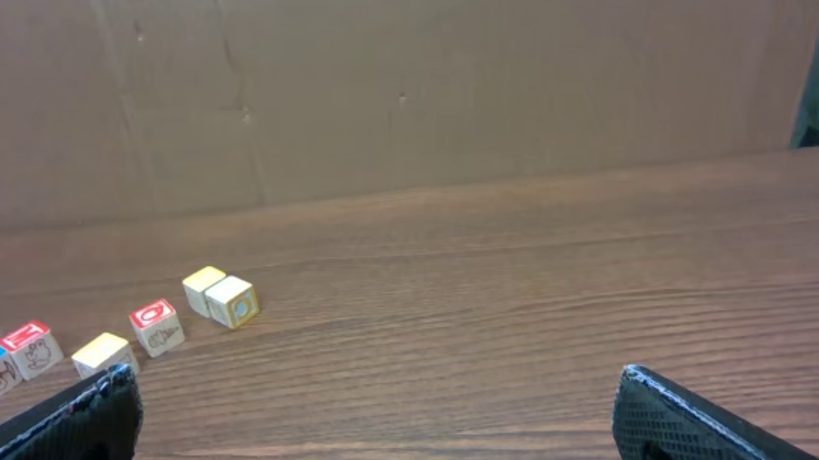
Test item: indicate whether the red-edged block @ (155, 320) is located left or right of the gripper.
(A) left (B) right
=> A
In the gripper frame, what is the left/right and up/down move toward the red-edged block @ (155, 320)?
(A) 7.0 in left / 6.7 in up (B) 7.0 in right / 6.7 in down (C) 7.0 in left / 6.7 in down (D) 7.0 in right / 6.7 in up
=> C
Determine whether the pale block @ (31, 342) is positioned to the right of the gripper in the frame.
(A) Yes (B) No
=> B
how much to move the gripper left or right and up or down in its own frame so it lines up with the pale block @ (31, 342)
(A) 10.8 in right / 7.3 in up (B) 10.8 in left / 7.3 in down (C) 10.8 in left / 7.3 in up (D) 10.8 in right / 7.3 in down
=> B
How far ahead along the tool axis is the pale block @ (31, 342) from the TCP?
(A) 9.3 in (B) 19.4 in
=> A
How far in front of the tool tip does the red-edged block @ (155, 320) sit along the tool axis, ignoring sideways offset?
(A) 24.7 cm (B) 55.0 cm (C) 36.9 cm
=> A
